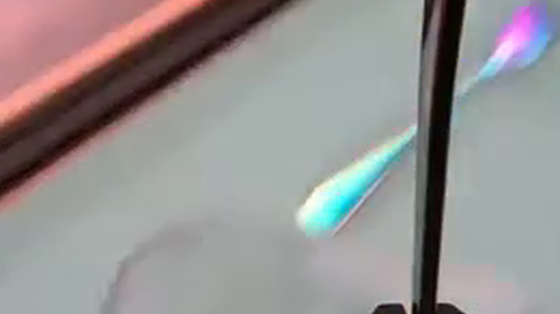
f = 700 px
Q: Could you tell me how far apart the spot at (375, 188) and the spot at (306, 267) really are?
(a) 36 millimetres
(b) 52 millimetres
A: (b)
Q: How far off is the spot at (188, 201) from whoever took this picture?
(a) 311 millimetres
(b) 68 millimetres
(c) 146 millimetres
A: (a)
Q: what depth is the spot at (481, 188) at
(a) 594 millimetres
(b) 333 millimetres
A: (b)
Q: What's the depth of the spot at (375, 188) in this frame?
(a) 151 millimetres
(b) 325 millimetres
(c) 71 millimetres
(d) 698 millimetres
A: (b)
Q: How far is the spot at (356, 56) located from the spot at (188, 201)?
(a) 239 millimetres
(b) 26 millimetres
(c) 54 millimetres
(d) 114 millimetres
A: (d)
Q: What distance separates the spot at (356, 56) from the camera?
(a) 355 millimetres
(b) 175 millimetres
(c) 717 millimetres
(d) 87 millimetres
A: (a)
